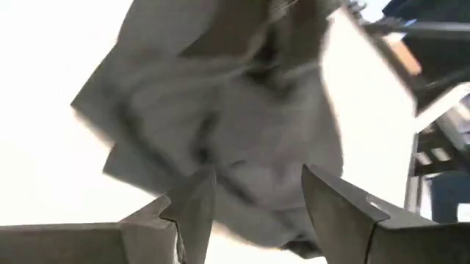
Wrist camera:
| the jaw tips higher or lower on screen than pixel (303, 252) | higher |
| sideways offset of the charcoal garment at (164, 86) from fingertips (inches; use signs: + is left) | 3 |
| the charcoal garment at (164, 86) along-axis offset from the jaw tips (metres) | 0.13 |
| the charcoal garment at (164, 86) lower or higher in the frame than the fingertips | higher |
